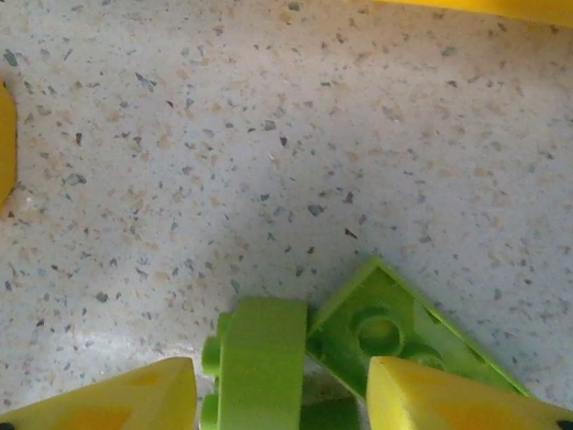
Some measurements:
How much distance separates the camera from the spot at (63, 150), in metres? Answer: 0.124 metres
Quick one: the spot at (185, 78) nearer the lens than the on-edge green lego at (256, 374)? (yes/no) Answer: no
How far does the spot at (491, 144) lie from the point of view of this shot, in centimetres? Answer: 11.7 centimetres
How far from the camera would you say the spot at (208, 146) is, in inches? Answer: 4.8 inches
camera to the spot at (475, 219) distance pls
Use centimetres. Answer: 12.0 centimetres
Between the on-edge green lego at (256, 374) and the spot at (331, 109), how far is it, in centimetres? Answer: 7.1 centimetres
